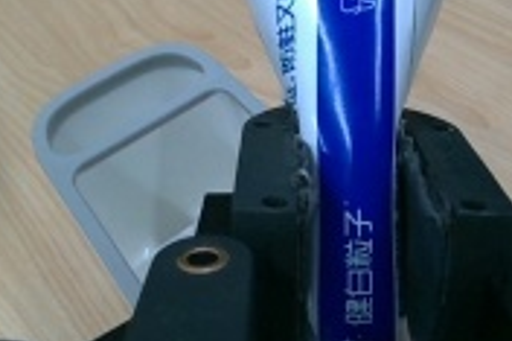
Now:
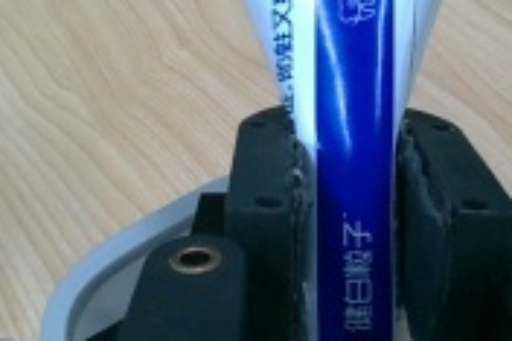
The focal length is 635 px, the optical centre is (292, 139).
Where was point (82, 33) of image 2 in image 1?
[58, 27]
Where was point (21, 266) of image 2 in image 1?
[21, 184]
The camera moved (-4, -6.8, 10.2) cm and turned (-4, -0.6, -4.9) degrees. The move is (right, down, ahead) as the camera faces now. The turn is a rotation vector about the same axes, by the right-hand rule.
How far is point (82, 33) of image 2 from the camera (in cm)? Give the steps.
In image 1: (58, 27)
Lens distortion: small
Without the rotation = (58, 27) rotated by (4, 0.6, 4.9) degrees = (74, -38)
Shift in y = -38 - 33 = -71 px
Pixels from centre = -38 - 139 = -177 px
Depth = (focal length × move down - pixels from centre × move ahead) / shift = (635 × (-6.8) - (-177) × 10.2) / (-71) = (-4318 - (-1805.4)) / (-71) = -2512.6 / (-71) = 35.4 cm
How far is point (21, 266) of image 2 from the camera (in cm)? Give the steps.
In image 1: (21, 184)
Lens distortion: small
Without the rotation = (21, 184) rotated by (4, 0.6, 4.9) degrees = (28, 117)
Shift in y = 117 - 266 = -149 px
Pixels from centre = 117 - 139 = -22 px
Depth = (focal length × move down - pixels from centre × move ahead) / shift = (635 × (-6.8) - (-22) × 10.2) / (-149) = (-4318 - (-224.4)) / (-149) = -4093.6 / (-149) = 27.5 cm
